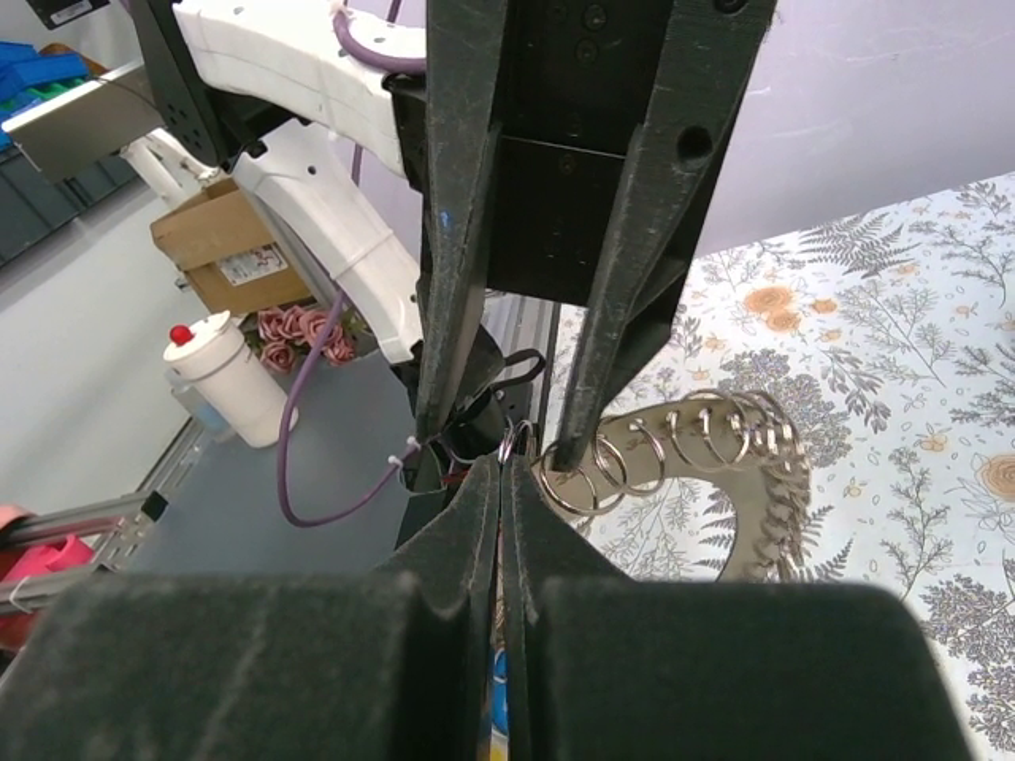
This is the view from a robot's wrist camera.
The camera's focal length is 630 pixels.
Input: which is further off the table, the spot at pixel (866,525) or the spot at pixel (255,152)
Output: The spot at pixel (255,152)
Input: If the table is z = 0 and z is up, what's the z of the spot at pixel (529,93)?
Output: 34.6cm
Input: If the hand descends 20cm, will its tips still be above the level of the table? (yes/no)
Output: Yes
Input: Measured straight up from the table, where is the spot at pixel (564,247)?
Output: 30.2cm
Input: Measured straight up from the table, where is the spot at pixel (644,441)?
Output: 26.5cm
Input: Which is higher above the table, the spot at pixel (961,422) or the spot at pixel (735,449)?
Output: The spot at pixel (735,449)
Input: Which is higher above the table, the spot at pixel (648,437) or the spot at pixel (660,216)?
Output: The spot at pixel (660,216)
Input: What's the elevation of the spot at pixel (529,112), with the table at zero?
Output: 34.1cm
